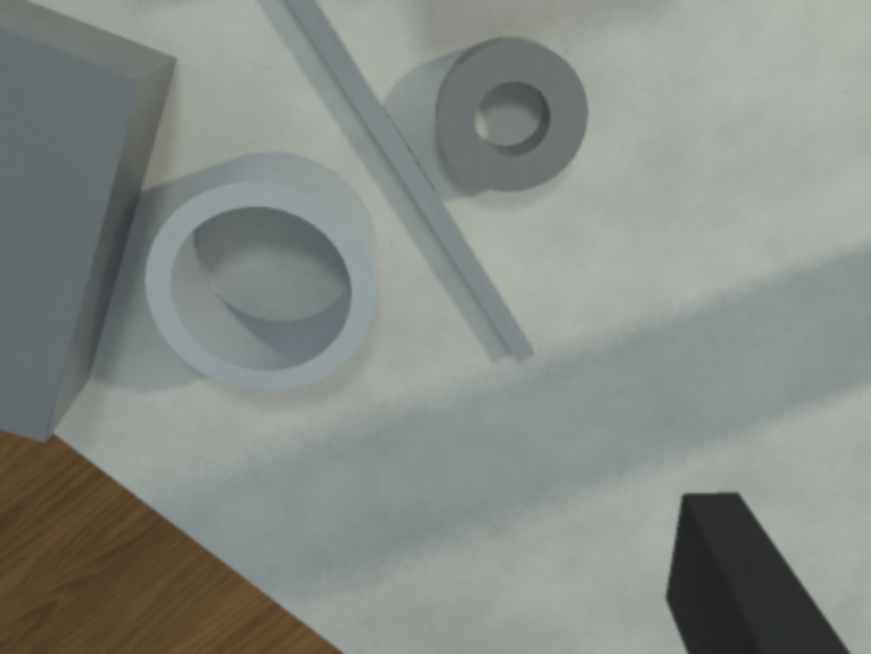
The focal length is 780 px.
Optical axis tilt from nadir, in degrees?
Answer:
about 27 degrees
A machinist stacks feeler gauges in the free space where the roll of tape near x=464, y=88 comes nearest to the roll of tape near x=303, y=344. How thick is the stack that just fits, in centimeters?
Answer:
about 4.5 cm
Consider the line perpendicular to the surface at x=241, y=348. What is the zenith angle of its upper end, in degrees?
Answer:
about 90 degrees
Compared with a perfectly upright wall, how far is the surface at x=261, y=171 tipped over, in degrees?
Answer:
about 0 degrees
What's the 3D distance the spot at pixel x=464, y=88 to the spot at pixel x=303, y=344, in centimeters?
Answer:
about 13.6 cm
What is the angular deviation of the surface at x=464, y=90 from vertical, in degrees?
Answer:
about 90 degrees
